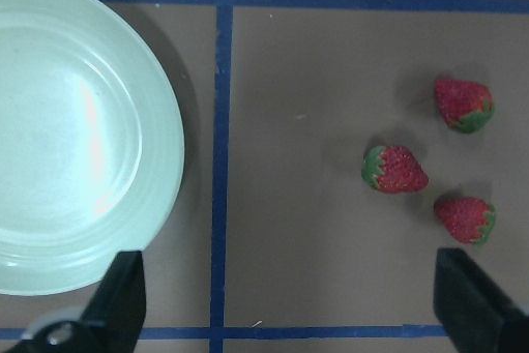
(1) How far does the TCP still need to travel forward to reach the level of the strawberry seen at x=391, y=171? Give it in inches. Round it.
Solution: Around 5 in forward.
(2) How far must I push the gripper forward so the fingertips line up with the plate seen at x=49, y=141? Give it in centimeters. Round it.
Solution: Still 14 cm.
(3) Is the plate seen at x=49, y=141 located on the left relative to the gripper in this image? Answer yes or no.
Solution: Yes.
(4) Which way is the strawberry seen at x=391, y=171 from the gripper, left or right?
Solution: Looks like right.
